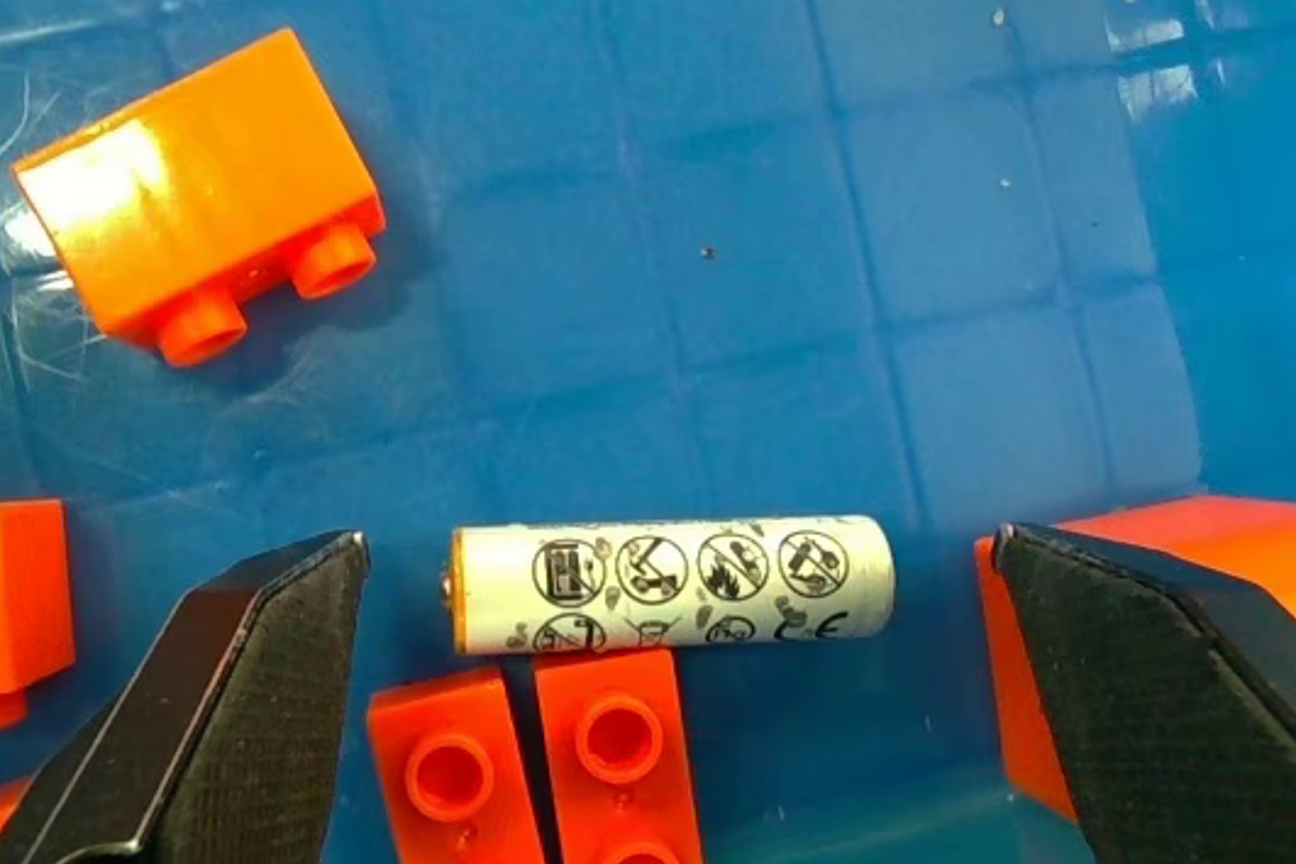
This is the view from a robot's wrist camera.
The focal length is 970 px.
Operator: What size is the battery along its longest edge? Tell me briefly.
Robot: The longest visible dimension of the battery is 2.1 inches.
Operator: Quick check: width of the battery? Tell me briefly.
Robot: A gripper closing on the battery needs an opening of about 0.6 inches.
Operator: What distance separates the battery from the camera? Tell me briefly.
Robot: The battery appears at a camera distance of 4.4 inches.
